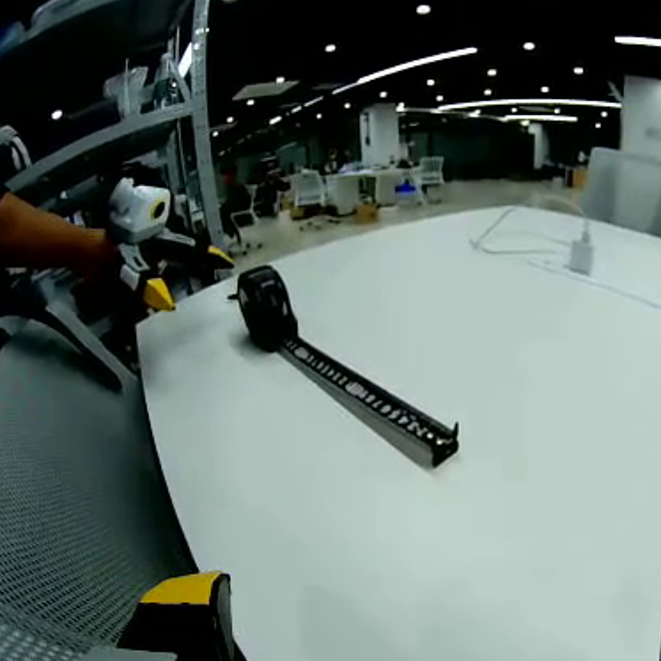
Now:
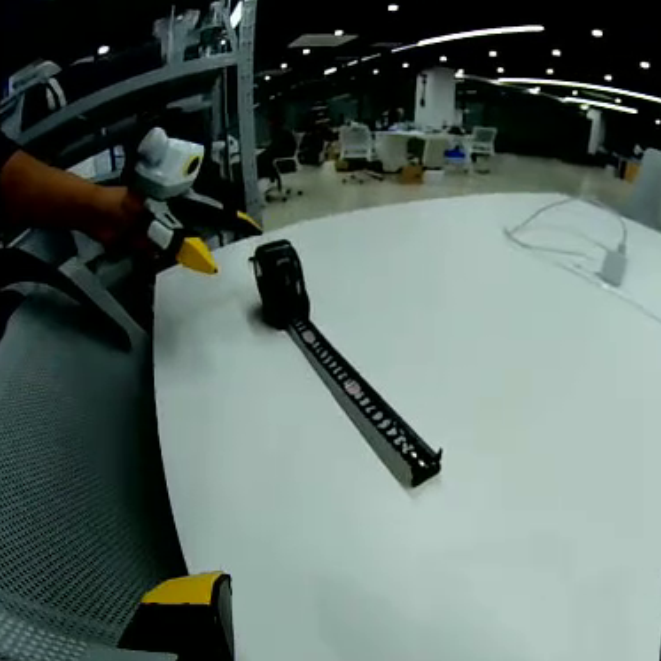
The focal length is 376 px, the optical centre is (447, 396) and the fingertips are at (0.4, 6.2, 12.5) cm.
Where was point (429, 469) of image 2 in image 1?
[448, 447]
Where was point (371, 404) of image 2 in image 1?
[377, 400]
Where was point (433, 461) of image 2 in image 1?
[450, 438]
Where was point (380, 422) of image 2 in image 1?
[389, 414]
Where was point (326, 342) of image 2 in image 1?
[321, 354]
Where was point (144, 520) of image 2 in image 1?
[151, 534]
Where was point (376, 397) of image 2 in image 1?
[382, 393]
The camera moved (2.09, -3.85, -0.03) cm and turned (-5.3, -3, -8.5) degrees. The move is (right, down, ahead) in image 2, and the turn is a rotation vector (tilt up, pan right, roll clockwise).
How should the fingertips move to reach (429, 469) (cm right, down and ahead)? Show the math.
Same point in image 1: (448, 447)
Lens distortion: small
Without the rotation = (448, 447) rotated by (5.3, 3, 8.5) degrees = (463, 413)
Disparity in y = 413 - 469 = -56 px
Pixels from centre = 413 - 396 = 17 px
Depth = (focal length * move down - pixels from centre * move ahead) / disparity = (376 * (-3.85) - 17 * (-0.03)) / (-56) = (-1447.6 - (-0.51)) / (-56) = -1447.09 / (-56) = 25.8 cm
Right of the camera = (x - centre x) * depth / focal length = (429 - 447) * 25.8 / 376 = -1.2 cm
Down from the camera = (y - centre y) * depth / focal length = (469 - 396) * 25.8 / 376 = 5.0 cm
From the fingertips = (right, down, depth) - fingertips = (-1.2, 5.0, 25.8) - (0.4, 6.2, 12.5) = (-1.6, -1.2, 13.3) cm
Between the fingers? no
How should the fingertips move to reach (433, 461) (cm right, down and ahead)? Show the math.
Same point in image 1: (450, 438)
Lens distortion: small
Without the rotation = (450, 438) rotated by (5.3, 3, 8.5) degrees = (466, 405)
Disparity in y = 405 - 461 = -56 px
Pixels from centre = 405 - 396 = 9 px
Depth = (focal length * move down - pixels from centre * move ahead) / disparity = (376 * (-3.85) - 9 * (-0.03)) / (-56) = (-1447.6 - (-0.27)) / (-56) = -1447.33 / (-56) = 25.8 cm
Right of the camera = (x - centre x) * depth / focal length = (433 - 447) * 25.8 / 376 = -1.0 cm
Down from the camera = (y - centre y) * depth / focal length = (461 - 396) * 25.8 / 376 = 4.5 cm
From the fingertips = (right, down, depth) - fingertips = (-1.0, 4.5, 25.8) - (0.4, 6.2, 12.5) = (-1.4, -1.7, 13.3) cm
Between the fingers? no
